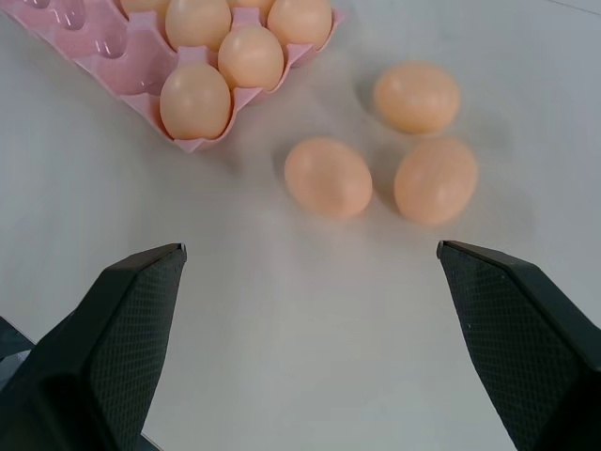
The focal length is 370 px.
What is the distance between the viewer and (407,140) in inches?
8.83

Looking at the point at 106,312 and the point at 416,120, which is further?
the point at 416,120

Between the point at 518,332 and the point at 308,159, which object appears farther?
the point at 308,159

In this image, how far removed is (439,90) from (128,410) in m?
0.201

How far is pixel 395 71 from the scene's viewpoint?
0.678 feet

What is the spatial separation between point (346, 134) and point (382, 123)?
2.4 cm

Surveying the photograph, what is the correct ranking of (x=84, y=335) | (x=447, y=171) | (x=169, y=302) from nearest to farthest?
(x=84, y=335), (x=169, y=302), (x=447, y=171)

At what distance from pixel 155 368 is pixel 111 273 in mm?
23

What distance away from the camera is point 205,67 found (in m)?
0.206

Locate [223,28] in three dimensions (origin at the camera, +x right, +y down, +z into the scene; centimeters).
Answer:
(-4.4, -12.3, 23.0)

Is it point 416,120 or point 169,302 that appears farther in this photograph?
point 416,120

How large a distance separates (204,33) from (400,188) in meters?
0.153

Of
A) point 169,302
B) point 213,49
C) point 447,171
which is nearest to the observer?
point 169,302

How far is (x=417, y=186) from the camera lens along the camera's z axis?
0.179 meters

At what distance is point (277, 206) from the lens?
213 mm

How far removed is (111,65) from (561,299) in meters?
0.244

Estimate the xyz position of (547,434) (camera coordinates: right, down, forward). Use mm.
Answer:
(42, 35, 61)

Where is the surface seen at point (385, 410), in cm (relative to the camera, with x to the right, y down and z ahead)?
(3.7, 7.6, 15.1)

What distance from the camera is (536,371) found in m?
0.063

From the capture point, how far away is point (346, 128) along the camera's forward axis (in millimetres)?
234

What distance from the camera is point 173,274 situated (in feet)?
0.311

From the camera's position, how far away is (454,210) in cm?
18.0

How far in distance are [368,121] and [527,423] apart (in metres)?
0.196
